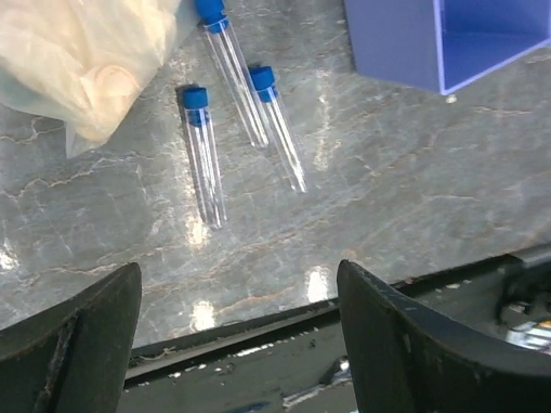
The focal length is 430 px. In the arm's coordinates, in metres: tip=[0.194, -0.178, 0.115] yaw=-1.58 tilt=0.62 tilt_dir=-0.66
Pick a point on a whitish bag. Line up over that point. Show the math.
Whitish bag: at (64, 35)
Going straight down, the gripper lands at: (164, 186)
Error right in the image ≈ -0.043 m
Error up in the image ≈ 0.079 m
Image right, in the arm's axes = (cos(yaw), sin(yaw)) = (cos(-1.58), sin(-1.58)) = (-0.009, -1.000)
Image up, in the arm's axes = (-sin(yaw), cos(yaw)) = (1.000, -0.009)
Move = error right * image right + error up * image up = -0.043 * (-0.009, -1.000) + 0.079 * (1.000, -0.009) = (0.079, 0.042) m
Goal = tip + move = (0.194, -0.178) + (0.079, 0.042) = (0.273, -0.136) m
Length of the move = sqrt(0.079^2 + 0.042^2) = 0.089 m
Lined up to begin with (within 0.02 m)? 0.089 >= 0.02, so no
